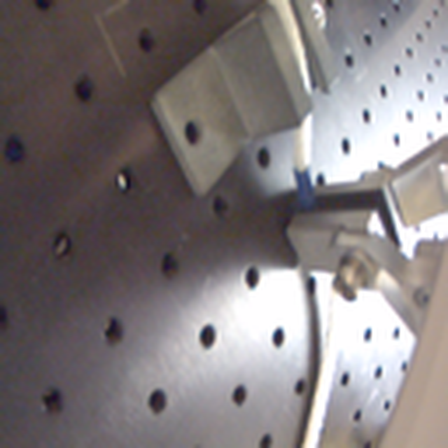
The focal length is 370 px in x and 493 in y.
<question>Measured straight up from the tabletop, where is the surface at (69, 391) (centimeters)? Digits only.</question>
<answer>0.0</answer>
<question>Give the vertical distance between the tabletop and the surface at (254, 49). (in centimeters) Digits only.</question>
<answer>2.2</answer>
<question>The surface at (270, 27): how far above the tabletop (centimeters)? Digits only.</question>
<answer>2.8</answer>
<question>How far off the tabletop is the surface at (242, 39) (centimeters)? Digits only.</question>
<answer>1.9</answer>
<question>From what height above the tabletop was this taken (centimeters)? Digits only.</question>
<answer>10.5</answer>
